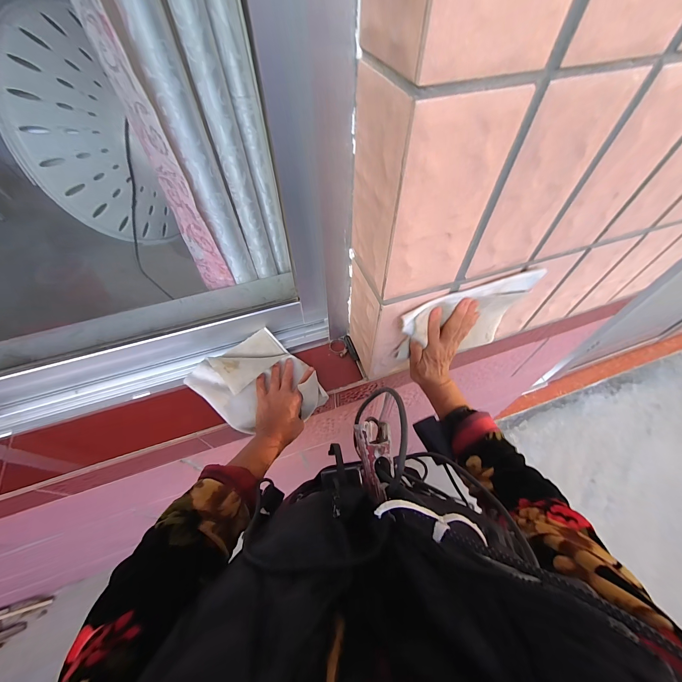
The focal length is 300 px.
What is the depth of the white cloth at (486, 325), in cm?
45.7
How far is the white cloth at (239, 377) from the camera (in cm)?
52.2
